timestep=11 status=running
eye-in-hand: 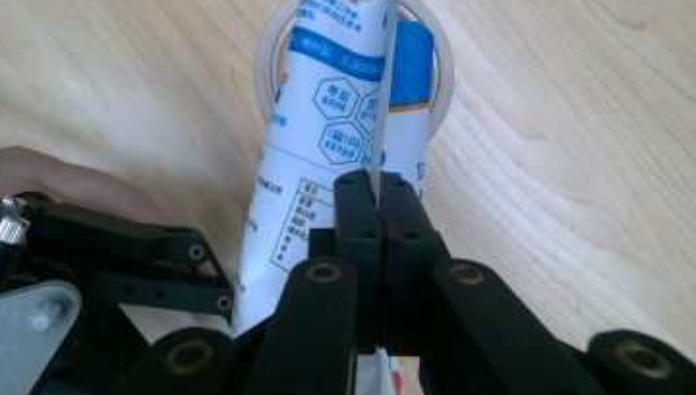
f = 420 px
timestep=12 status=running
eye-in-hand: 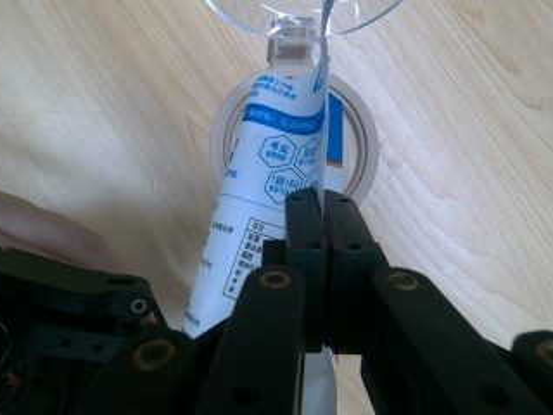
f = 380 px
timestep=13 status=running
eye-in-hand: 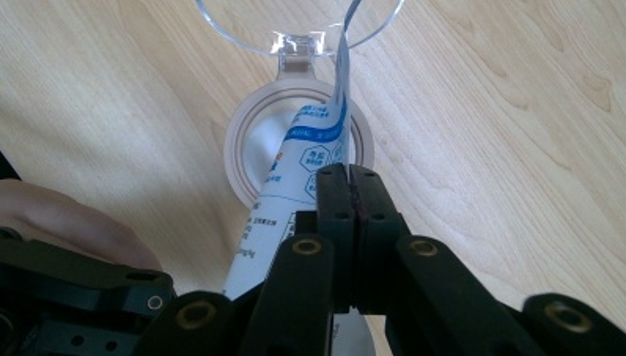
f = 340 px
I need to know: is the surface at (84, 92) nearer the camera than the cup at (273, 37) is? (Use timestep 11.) no
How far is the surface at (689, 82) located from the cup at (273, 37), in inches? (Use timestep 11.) 10.8 inches
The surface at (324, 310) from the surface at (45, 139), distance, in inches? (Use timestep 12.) 9.9 inches
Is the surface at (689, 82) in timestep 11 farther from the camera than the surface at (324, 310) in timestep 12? yes
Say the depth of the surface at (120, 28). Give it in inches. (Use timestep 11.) 9.7 inches
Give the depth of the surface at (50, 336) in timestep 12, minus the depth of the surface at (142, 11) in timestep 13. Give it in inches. -5.1 inches
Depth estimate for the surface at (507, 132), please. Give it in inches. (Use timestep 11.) 10.4 inches
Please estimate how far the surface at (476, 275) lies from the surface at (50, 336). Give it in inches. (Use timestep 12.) 10.6 inches
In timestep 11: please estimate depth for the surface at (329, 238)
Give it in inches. 3.7 inches
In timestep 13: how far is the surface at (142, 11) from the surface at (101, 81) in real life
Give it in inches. 2.5 inches
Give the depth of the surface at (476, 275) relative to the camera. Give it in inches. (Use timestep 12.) 10.9 inches
